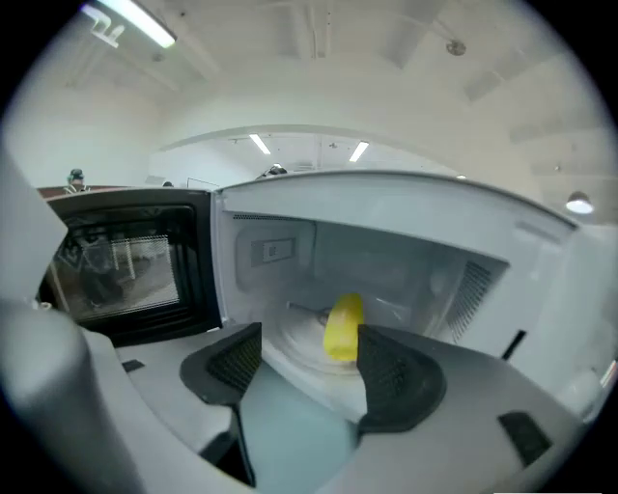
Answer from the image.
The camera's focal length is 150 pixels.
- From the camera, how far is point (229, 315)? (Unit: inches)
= 8.3
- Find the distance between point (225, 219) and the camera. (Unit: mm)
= 179
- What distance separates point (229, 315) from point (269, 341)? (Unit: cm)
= 8.0
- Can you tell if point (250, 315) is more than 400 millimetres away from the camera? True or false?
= False
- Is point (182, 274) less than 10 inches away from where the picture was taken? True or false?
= True
